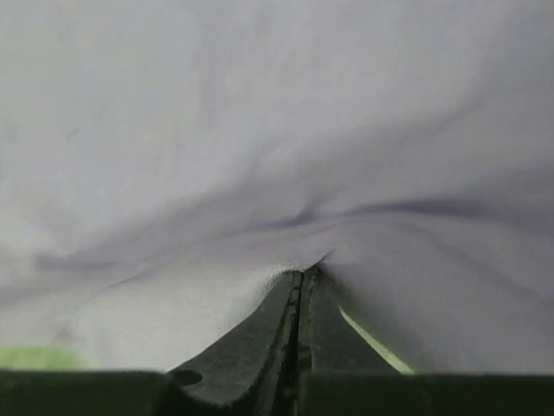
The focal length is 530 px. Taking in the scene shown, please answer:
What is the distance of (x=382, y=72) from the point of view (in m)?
0.20

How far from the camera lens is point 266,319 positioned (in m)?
0.10

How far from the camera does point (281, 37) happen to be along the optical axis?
0.21 meters

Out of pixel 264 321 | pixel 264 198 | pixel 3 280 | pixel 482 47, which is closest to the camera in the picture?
pixel 264 321

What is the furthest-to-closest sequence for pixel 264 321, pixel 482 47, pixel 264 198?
pixel 264 198, pixel 482 47, pixel 264 321

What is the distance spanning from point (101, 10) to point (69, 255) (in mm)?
114

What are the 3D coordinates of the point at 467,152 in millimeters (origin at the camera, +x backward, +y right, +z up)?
(-201, 74, 22)

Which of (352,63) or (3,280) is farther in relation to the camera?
(3,280)

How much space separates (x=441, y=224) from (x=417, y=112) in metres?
0.05

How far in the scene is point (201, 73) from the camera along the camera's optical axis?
0.715 ft

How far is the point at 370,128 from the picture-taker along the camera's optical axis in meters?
0.21

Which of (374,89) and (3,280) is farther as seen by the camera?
(3,280)

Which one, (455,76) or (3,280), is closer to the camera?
(455,76)

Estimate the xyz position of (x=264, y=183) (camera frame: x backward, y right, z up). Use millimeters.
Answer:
(-226, -5, 10)

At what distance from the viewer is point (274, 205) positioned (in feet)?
0.74

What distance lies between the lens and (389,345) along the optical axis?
0.692 feet

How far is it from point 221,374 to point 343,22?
157mm

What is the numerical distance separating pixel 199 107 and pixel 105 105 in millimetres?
42

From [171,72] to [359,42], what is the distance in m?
0.08

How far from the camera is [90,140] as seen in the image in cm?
23.9

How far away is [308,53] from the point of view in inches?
8.07

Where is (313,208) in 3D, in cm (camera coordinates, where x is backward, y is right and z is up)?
(-22.3, 1.6, 0.0)

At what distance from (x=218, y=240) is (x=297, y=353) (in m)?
0.15
